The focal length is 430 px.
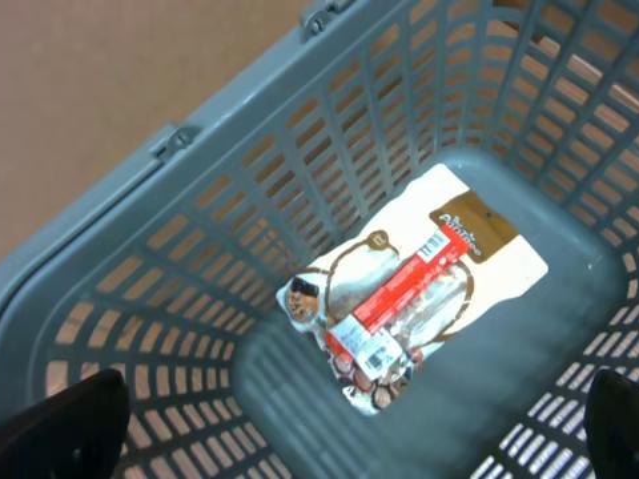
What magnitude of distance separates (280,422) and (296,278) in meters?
0.134

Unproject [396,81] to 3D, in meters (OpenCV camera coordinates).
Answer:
(0.055, -0.112, 0.304)

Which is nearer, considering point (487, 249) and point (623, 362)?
point (623, 362)

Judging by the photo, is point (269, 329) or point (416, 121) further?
point (269, 329)

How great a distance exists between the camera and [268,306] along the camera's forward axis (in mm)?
420

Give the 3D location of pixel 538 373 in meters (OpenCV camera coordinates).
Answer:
(0.198, 0.121, 0.376)

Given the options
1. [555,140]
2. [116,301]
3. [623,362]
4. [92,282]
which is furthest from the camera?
[555,140]

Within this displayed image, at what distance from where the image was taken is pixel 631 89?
26.4cm

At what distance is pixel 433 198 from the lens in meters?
0.433

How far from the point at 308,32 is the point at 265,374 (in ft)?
1.020

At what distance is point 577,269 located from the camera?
0.398 m

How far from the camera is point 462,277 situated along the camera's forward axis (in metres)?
0.396

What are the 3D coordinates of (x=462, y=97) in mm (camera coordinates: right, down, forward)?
(127, -126, 374)

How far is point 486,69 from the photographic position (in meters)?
0.341

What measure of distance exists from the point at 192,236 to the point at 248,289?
111mm

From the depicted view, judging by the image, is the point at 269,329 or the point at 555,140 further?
the point at 269,329

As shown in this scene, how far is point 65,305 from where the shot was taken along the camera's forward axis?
0.239m

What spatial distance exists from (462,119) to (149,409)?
0.354 meters

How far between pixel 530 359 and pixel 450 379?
0.247 feet

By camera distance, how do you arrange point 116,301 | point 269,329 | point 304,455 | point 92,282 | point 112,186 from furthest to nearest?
point 269,329, point 304,455, point 116,301, point 92,282, point 112,186

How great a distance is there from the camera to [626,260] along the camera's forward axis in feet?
1.218

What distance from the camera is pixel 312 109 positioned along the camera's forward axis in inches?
10.50

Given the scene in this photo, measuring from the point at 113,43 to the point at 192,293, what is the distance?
173 mm
